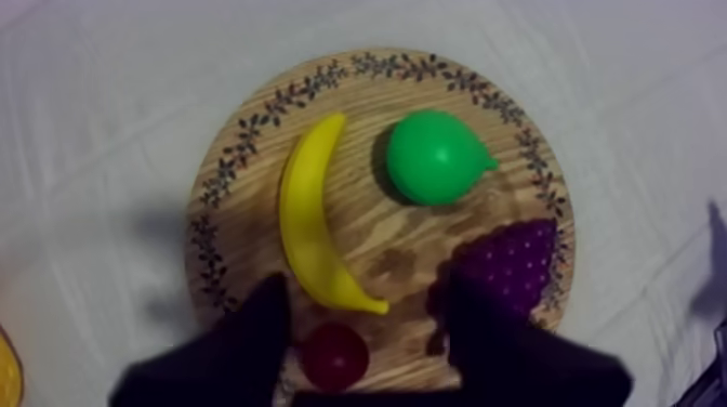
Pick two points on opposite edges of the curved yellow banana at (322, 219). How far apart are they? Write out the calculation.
Physical size ≈ 13.3 cm
Edge pixels: (303, 134), (343, 308)
Size in pixels = √((343 − 303)² + (308 − 134)²) = 179 px
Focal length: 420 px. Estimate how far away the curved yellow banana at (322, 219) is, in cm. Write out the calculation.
Depth = focal length × physical size / size in pixels = 420 × 13.3 / 179 = 31.2 cm
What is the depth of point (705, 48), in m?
0.40
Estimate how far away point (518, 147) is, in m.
0.34
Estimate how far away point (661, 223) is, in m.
0.36
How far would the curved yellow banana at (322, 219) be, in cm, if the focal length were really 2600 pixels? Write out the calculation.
Depth = focal length × physical size / size in pixels = 2600 × 13.3 / 179 = 193.2 cm
